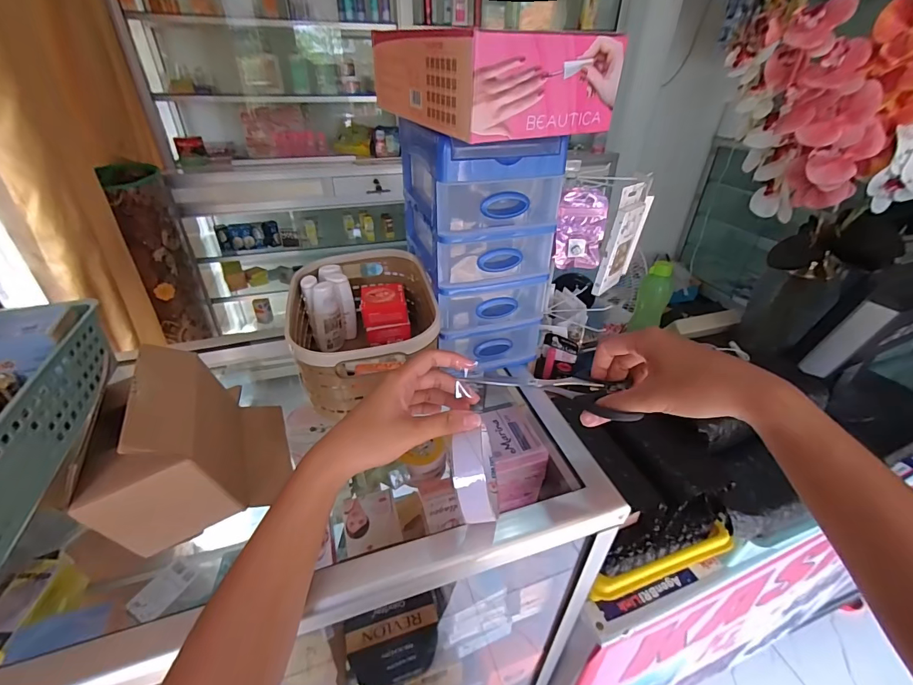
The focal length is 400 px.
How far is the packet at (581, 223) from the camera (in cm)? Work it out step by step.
Edge pixels: (585, 186), (577, 269)
True span ≈ 10.7 cm
Apparent span = √((585 − 577)² + (269 − 186)²) = 83 px
Depth = focal length × true span ÷ apparent span = 400 × 10.7 ÷ 83 = 51.6 cm
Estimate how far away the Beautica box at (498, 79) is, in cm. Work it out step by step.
Edge pixels: (375, 83), (617, 92)
True span ≈ 20.8 cm
Apparent span = √((617 − 375)² + (92 − 83)²) = 242 px
Depth = focal length × true span ÷ apparent span = 400 × 20.8 ÷ 242 = 34.4 cm
